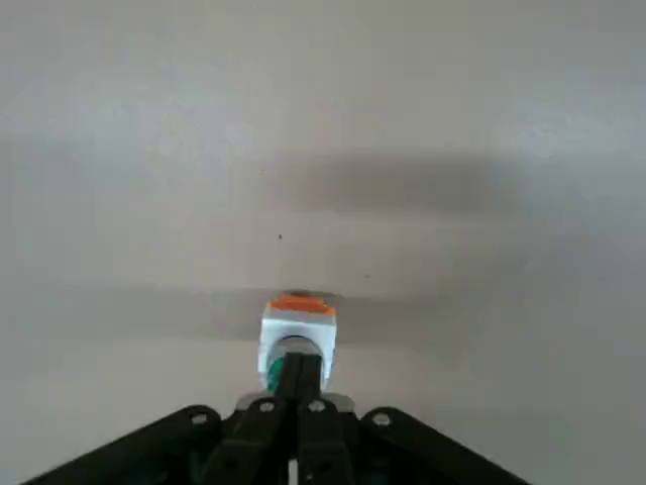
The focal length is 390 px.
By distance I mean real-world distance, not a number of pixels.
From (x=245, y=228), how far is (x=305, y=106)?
7.6 cm

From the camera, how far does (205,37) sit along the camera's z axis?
0.203 metres

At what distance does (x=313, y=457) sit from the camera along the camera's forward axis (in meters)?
0.080

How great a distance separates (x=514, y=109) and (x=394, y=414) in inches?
7.25

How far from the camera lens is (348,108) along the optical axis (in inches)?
8.36

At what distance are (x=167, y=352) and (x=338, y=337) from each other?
10.8 cm

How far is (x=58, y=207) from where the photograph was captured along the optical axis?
22.3cm

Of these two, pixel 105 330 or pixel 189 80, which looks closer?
pixel 189 80

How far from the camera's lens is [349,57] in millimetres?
206

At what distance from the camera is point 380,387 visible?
251 millimetres

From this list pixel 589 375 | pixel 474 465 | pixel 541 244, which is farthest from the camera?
pixel 589 375

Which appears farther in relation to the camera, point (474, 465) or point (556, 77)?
point (556, 77)

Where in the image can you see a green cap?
(271, 375)

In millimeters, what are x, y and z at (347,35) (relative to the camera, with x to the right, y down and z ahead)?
(12, -111, 204)

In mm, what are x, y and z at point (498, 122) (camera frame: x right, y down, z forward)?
(96, -69, 215)

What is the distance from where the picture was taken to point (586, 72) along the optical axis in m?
0.209

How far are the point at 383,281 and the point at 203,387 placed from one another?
0.436 feet

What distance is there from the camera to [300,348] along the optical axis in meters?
0.180
